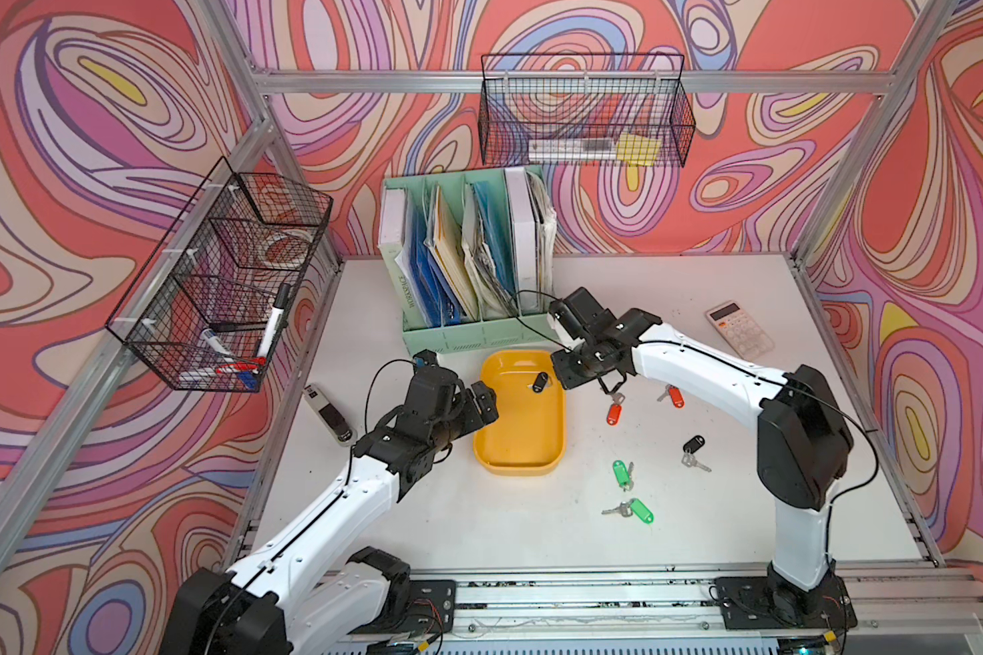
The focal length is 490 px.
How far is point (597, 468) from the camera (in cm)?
89.5
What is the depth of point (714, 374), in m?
0.563
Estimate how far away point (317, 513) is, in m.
0.495
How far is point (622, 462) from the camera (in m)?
0.895
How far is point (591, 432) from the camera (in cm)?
93.8
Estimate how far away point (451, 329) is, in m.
0.993
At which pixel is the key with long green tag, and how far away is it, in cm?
(624, 474), 88.7 cm
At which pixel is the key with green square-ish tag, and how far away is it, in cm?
(634, 507), 84.8 cm
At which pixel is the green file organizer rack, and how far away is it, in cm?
(468, 255), 92.6 cm
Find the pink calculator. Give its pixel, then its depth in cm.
(733, 319), 108.8 cm
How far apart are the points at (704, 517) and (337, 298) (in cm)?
91.5
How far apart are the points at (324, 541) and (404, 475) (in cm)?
11.8
